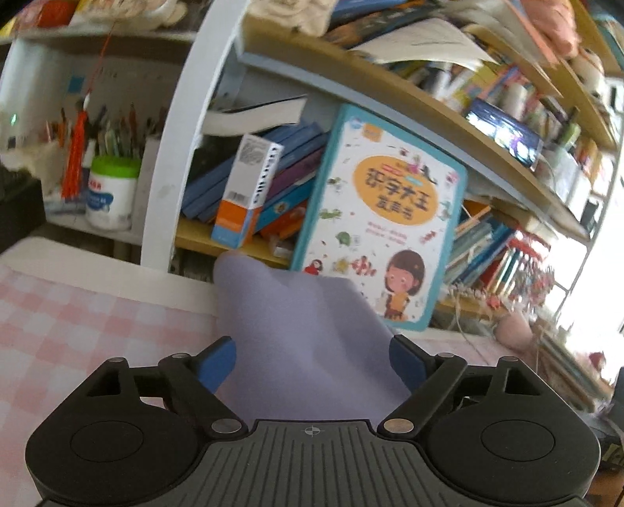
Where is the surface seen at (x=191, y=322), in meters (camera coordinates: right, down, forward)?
(-0.124, 0.069, 0.278)

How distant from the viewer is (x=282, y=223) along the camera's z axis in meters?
0.446

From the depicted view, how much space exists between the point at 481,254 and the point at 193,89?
603 mm

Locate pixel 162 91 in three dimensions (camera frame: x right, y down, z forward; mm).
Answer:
(-312, -345, 491)

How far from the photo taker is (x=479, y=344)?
1.545 ft

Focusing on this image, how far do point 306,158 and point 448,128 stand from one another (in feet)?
0.778

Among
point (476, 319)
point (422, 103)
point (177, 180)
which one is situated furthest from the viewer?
point (476, 319)

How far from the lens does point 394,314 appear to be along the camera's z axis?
0.423m

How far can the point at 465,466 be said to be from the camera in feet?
0.136

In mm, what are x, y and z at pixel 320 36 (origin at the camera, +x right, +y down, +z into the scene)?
(11, -272, 294)

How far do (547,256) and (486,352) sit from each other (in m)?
0.412

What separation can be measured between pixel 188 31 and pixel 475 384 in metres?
0.458

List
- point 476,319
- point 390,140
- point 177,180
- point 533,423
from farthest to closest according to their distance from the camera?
point 476,319, point 390,140, point 177,180, point 533,423

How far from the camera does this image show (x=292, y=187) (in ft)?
1.397

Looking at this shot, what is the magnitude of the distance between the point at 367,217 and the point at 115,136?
0.444m

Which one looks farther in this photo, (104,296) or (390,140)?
(390,140)

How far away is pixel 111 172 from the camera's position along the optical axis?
33.3cm

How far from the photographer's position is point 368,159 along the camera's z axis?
38.8cm

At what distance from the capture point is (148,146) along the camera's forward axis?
0.343m

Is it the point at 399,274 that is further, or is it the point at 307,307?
the point at 399,274

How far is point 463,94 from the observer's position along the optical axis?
41.2 centimetres

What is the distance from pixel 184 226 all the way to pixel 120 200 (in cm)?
10.9

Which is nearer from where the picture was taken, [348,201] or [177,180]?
[177,180]
